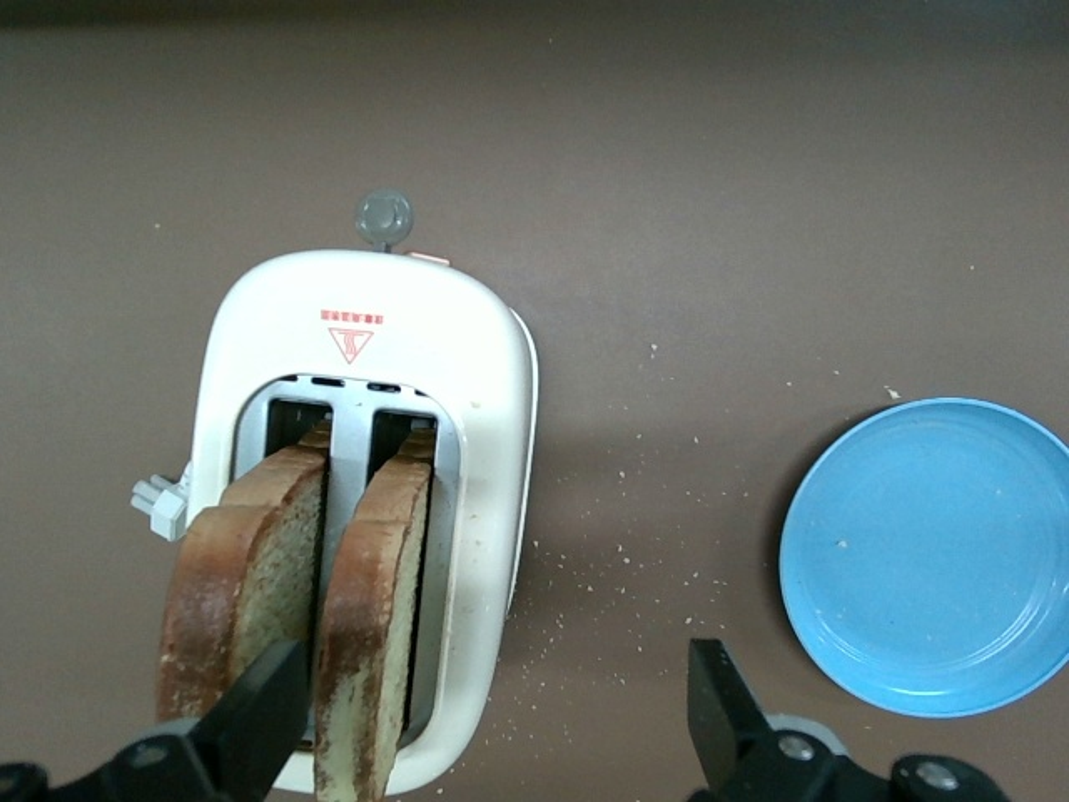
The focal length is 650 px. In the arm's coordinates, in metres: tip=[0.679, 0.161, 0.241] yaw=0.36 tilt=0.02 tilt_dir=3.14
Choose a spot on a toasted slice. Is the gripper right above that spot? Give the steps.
Toasted slice: pixel (369, 610)
Spot straight below the gripper: (519, 539)
Error right in the picture ≈ -0.037 m
Error up in the picture ≈ 0.006 m (as if seen from straight overhead; perspective puts the point's pixel below the landing spot)
Picture right, in the arm's axes = (cos(yaw), sin(yaw)) = (cos(0.36), sin(0.36)) = (0.936, 0.352)
Picture up, in the arm's axes = (-sin(yaw), cos(yaw)) = (-0.352, 0.936)
Move = error right × picture right + error up × picture up = -0.037 × (0.936, 0.352) + 0.006 × (-0.352, 0.936) = (-0.037, -0.007) m
Goal = tip + move = (0.679, 0.161) + (-0.037, -0.007) = (0.642, 0.154) m
Length of the move = √((-0.037)² + (-0.007)²) = 0.038 m
Lined up (within 0.02 m)? 0.038 ≥ 0.02, so no
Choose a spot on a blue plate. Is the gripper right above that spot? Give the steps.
Blue plate: pixel (926, 547)
Spot straight below the gripper: (519, 539)
Error right in the picture ≈ 0.251 m
Error up in the picture ≈ -0.053 m
Picture right, in the arm's axes = (cos(yaw), sin(yaw)) = (cos(0.36), sin(0.36)) = (0.936, 0.352)
Picture up, in the arm's axes = (-sin(yaw), cos(yaw)) = (-0.352, 0.936)
Move = error right × picture right + error up × picture up = 0.251 × (0.936, 0.352) + (-0.053) × (-0.352, 0.936) = (0.254, 0.039) m
Goal = tip + move = (0.679, 0.161) + (0.254, 0.039) = (0.933, 0.200) m
Length of the move = √(0.254² + 0.039²) = 0.257 m
Lined up (within 0.02 m)? 0.257 ≥ 0.02, so no
